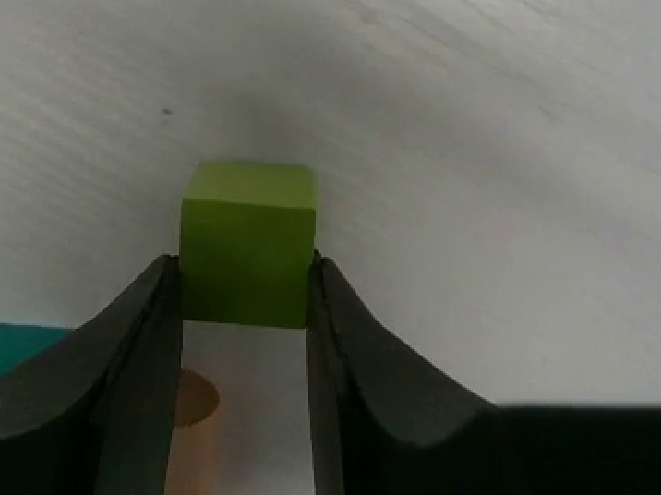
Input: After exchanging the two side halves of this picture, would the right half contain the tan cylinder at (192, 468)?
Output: yes
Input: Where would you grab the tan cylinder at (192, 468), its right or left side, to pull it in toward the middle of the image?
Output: right
